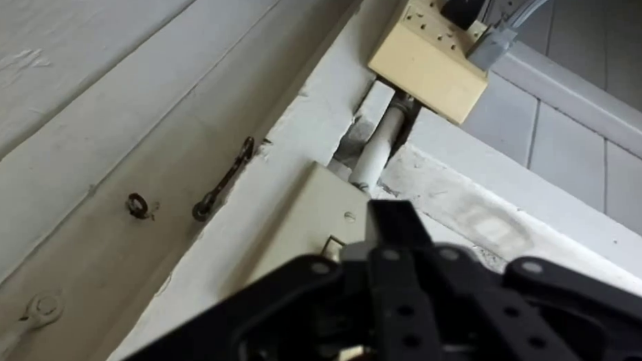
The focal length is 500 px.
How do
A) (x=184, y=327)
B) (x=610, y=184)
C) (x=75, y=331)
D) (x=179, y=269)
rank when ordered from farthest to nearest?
(x=610, y=184), (x=75, y=331), (x=179, y=269), (x=184, y=327)

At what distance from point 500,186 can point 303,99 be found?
15.2 cm

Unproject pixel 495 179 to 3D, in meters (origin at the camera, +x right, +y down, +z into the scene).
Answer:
(0.123, -0.001, 0.365)

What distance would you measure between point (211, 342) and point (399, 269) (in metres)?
0.048

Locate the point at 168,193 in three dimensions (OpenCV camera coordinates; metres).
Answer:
(-0.103, 0.009, 0.335)

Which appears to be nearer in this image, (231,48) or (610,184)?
(231,48)

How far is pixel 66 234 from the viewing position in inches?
11.48

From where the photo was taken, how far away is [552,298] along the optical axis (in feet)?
0.375

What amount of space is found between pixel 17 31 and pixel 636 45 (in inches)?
30.58

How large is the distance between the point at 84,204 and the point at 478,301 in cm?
27.1

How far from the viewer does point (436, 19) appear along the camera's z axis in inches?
16.05

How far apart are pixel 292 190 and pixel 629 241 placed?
0.845 feet

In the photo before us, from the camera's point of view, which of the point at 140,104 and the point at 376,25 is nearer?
the point at 140,104

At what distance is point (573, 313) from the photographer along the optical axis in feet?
0.364

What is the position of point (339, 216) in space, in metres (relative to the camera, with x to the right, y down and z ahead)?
(0.010, 0.021, 0.292)

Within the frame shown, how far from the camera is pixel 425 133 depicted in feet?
1.197

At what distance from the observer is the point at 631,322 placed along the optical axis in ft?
0.341

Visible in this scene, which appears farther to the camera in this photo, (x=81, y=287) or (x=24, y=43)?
(x=24, y=43)

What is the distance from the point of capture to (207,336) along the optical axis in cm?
9.5

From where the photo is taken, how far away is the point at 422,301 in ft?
0.332

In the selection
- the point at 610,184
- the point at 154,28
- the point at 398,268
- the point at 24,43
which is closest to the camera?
the point at 398,268

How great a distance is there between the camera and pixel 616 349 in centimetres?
10.4

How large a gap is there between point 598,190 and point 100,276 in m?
0.457
